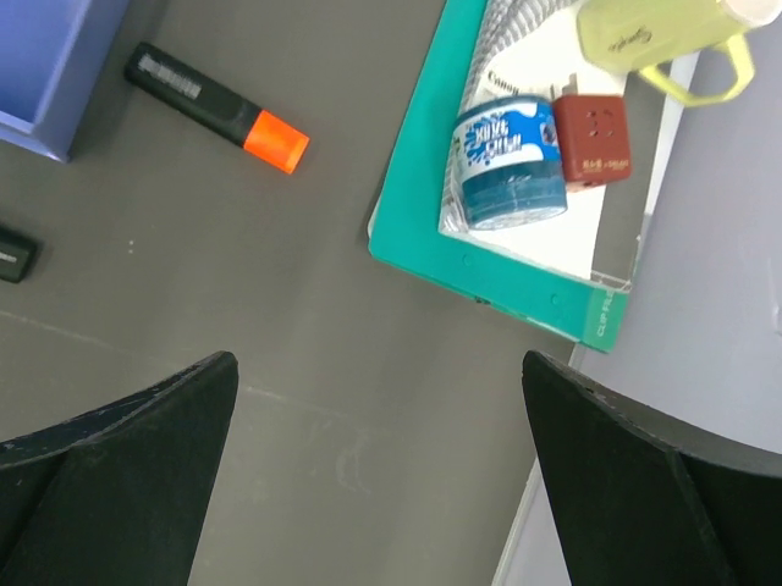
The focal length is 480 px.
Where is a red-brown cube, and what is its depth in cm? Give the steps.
Location: (593, 138)
Edges: (587, 95), (601, 184)
Size in pixels = sqrt((601 - 587)^2 + (184 - 95)^2) = 90 px
Actual size: about 5.9 cm
Depth = focal length * actual size / size in pixels = 480 * 5.9 / 90 = 31.5 cm
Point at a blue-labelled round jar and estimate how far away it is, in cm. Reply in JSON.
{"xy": [507, 147], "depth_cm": 28.6}
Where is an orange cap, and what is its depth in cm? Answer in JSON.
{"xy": [276, 142], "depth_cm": 29.0}
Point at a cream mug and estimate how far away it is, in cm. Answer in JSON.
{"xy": [660, 37], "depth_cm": 31.9}
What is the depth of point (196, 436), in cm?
11.7
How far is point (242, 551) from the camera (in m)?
0.316
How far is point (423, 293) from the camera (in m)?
0.354
